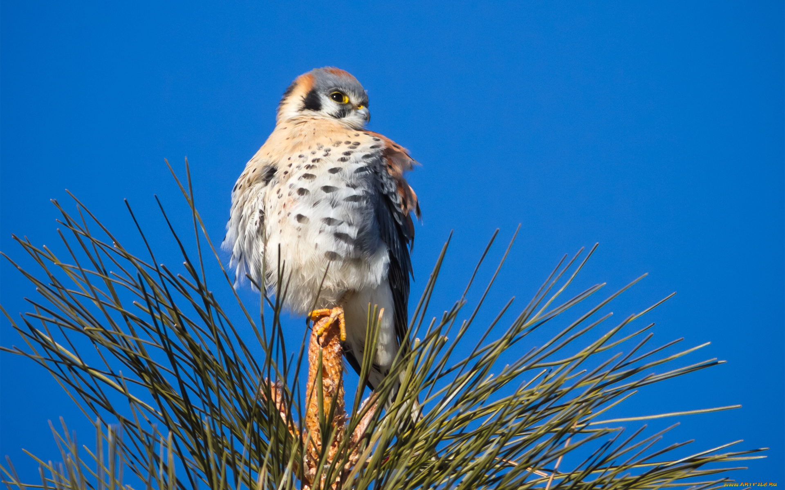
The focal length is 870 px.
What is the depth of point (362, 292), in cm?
56.9
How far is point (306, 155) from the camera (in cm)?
56.3
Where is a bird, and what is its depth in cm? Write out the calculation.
Pixel: (330, 217)
Endpoints: (302, 76), (373, 389)
Span in pixels = √((373 − 302)² + (389 − 76)²) = 321 px
True span ≈ 21.0 cm
Depth = focal length × true span ÷ span in pixels = 870 × 21.0 ÷ 321 = 56.9 cm
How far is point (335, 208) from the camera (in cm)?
54.5
